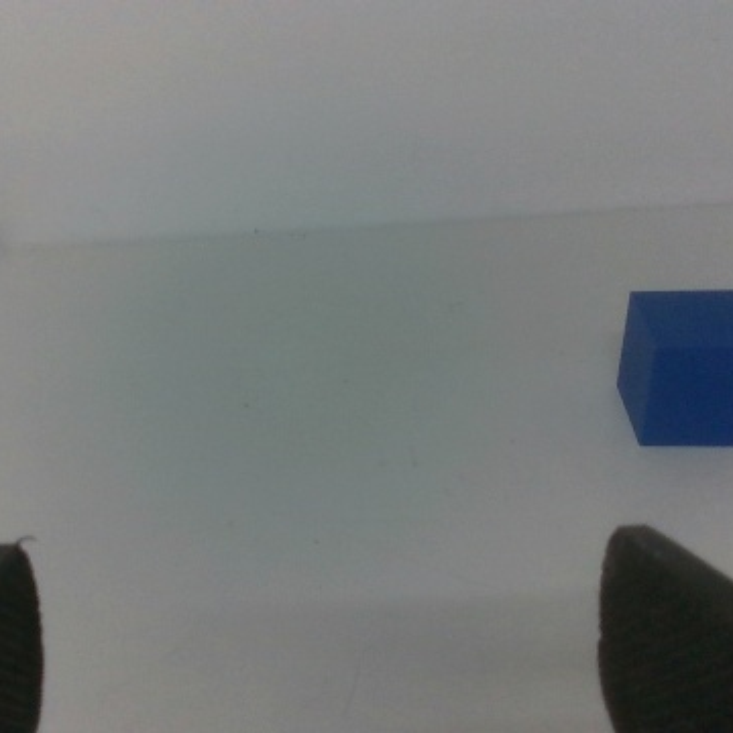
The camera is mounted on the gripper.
In the left-right direction, the blue cube is displaced from the claw by 0.166 m to the right.
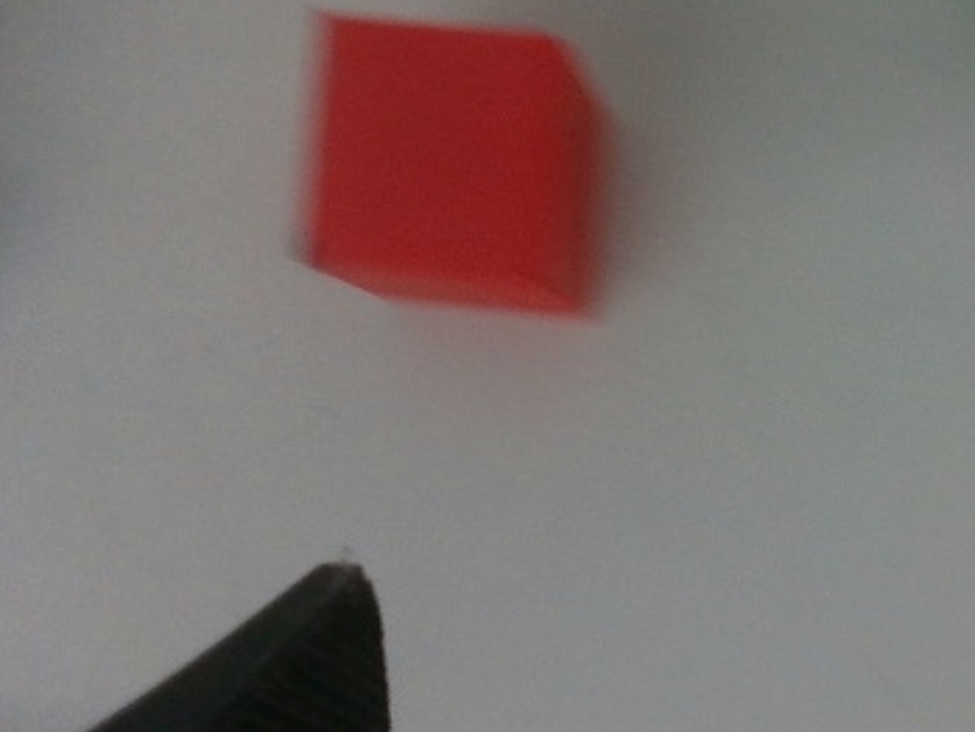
In the left-right direction, the red cube at [451, 160] is displaced from the claw by 0.053 m to the left.
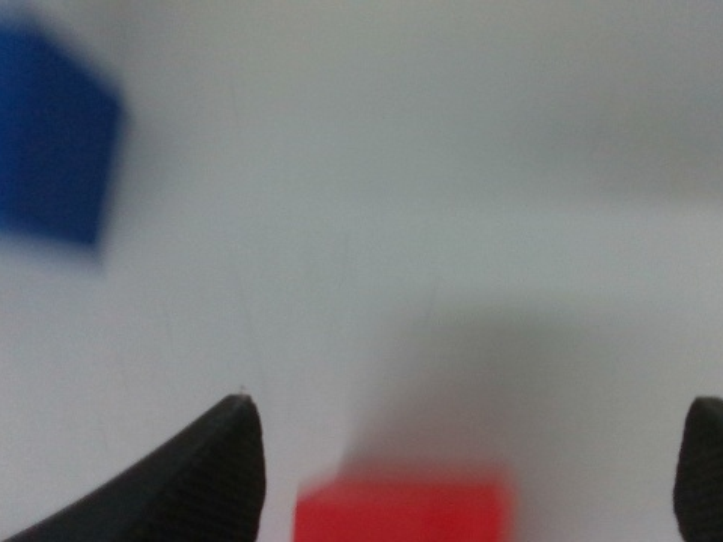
In the left-right direction, the blue cube at [24, 143] is displaced from the claw by 0.106 m to the left.
